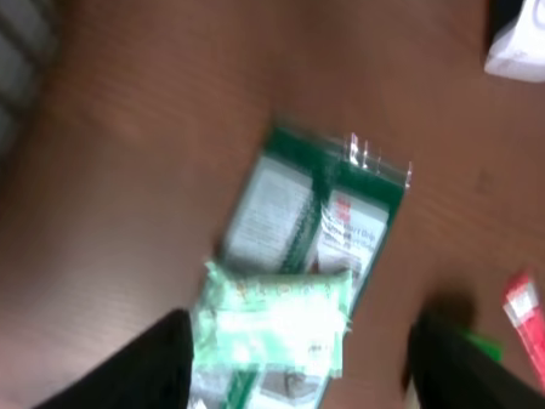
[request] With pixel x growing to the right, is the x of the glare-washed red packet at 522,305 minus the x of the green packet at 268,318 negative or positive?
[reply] positive
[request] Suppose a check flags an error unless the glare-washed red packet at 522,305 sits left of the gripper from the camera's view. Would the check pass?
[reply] no
